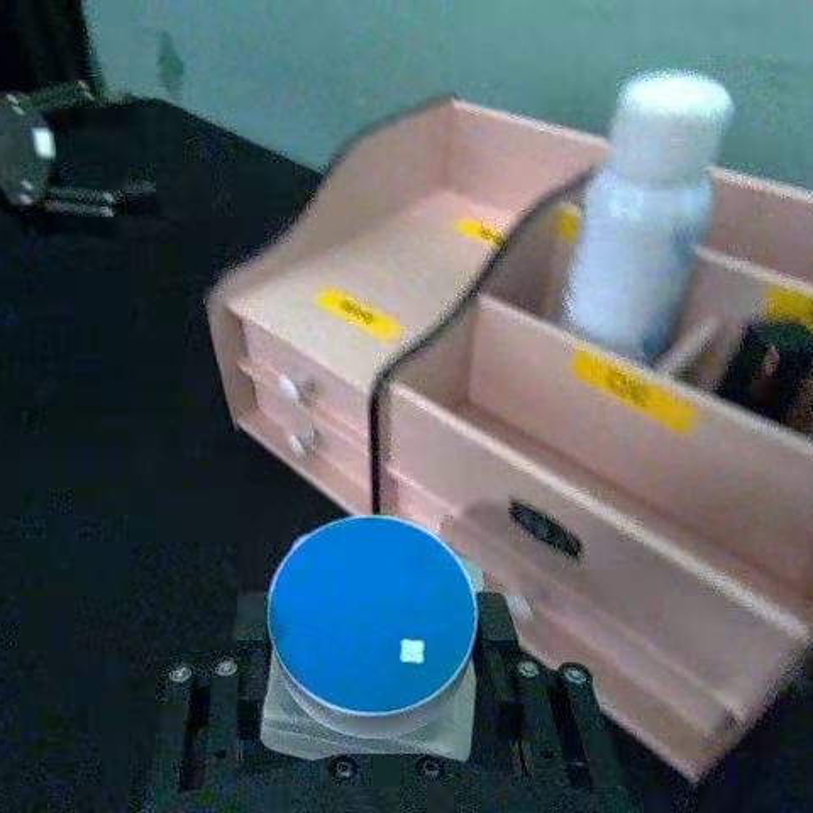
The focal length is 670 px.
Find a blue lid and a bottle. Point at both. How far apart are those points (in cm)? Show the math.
Blue lid: pixel (373, 602), depth ≈ 14.5 cm
Bottle: pixel (647, 199), depth ≈ 23.0 cm
Offset across the image ≈ 15.2 cm
Depth offset = 23.0 - 14.5 = 8.5 cm
Total distance = √(offset across the image² + depth offset²) = √(15.2² + 8.5²) = 17.4 cm
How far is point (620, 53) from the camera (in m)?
0.380
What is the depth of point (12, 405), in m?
0.412
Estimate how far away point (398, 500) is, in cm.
32.3
